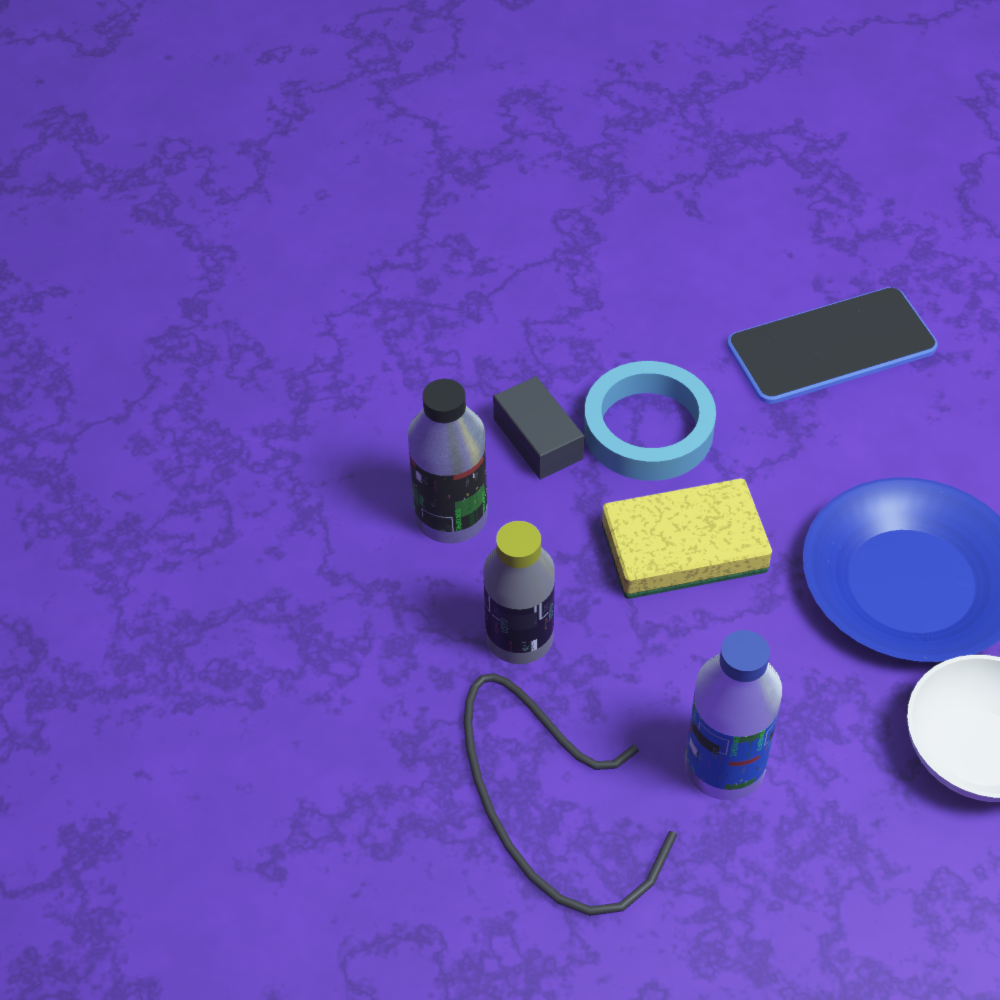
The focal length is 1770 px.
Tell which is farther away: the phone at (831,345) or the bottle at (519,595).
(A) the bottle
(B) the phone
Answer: B
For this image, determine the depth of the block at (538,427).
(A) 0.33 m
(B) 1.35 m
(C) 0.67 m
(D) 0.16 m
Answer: B
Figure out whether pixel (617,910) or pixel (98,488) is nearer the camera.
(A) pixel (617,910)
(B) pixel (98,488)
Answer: A
